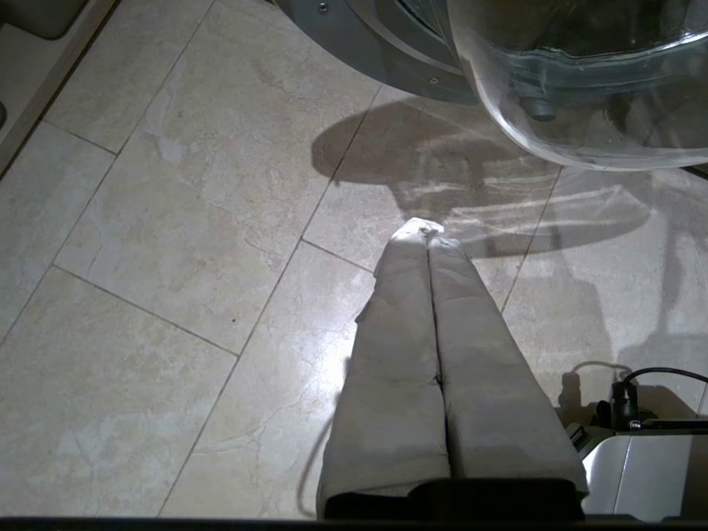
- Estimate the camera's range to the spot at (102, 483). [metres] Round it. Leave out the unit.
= 0.69
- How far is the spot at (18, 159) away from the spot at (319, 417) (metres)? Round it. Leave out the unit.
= 0.63
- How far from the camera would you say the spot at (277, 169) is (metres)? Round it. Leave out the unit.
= 0.78
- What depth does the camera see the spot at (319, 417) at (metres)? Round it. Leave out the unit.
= 0.70
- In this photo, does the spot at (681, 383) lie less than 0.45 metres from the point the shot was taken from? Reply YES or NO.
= NO.
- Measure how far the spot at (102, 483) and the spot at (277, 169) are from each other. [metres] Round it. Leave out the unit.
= 0.53
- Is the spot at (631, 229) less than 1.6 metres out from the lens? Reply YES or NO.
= YES.
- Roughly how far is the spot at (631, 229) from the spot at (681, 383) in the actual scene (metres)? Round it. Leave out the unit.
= 0.25
